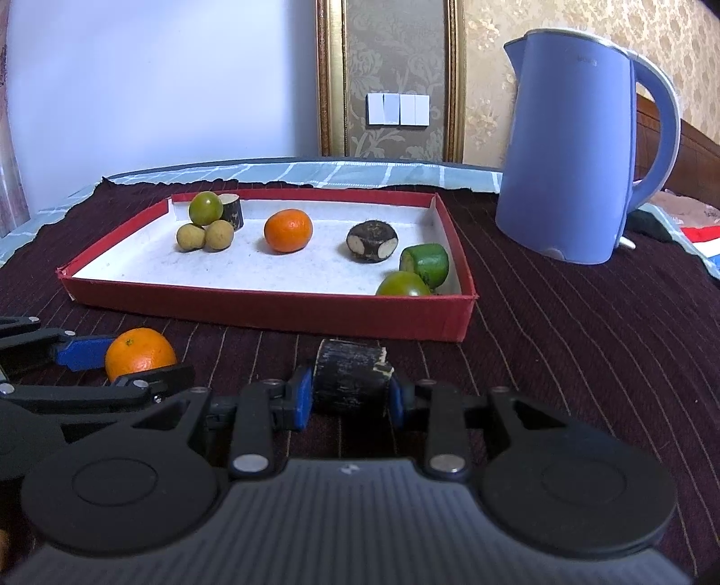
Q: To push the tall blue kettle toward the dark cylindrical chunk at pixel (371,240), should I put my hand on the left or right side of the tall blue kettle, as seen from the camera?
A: right
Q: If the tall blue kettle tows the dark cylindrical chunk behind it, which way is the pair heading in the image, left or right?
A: right
